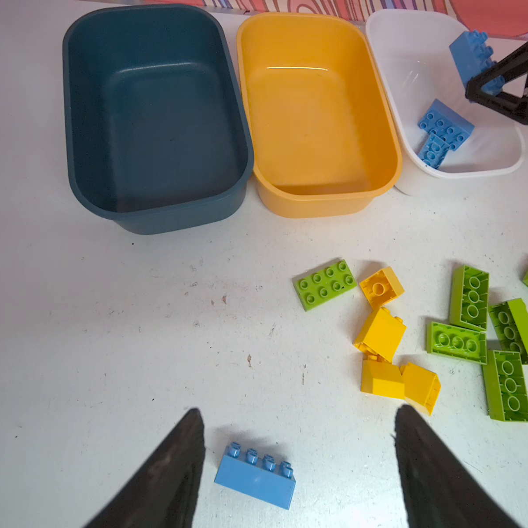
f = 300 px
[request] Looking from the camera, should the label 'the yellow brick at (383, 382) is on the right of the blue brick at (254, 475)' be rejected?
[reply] no
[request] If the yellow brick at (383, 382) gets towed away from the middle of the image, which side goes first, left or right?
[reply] right
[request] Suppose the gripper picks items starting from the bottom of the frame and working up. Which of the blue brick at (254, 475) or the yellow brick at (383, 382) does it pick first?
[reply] the blue brick
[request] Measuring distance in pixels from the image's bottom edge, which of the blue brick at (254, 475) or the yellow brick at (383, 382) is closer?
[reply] the blue brick
